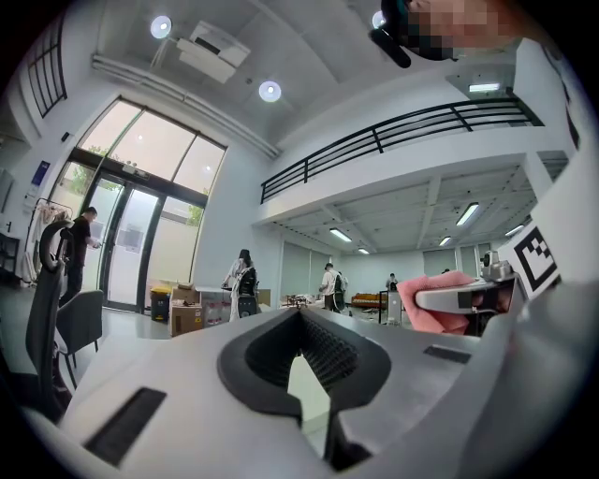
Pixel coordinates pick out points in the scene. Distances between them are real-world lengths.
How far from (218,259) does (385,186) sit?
11.336 feet

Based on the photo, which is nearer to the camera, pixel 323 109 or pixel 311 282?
pixel 323 109

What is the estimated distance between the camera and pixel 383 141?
1963mm

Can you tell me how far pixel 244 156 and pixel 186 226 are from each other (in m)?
2.55

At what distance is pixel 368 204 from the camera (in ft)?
9.16

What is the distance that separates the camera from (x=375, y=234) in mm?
4429

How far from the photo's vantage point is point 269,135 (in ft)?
13.34

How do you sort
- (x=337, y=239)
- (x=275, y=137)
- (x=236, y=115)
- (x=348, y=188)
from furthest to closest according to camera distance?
(x=337, y=239) → (x=275, y=137) → (x=236, y=115) → (x=348, y=188)

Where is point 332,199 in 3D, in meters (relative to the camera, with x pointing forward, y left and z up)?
(2.307, -0.583, 0.676)

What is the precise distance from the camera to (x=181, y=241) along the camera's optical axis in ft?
8.28

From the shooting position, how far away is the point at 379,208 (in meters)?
2.89

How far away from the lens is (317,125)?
317.4 centimetres

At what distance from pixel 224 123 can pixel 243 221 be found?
8.968ft

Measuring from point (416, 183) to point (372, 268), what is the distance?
479.4 cm

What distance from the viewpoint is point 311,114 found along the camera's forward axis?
3.11m

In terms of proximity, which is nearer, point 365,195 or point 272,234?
point 365,195

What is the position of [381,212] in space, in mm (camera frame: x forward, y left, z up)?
(2995, -1936, 626)

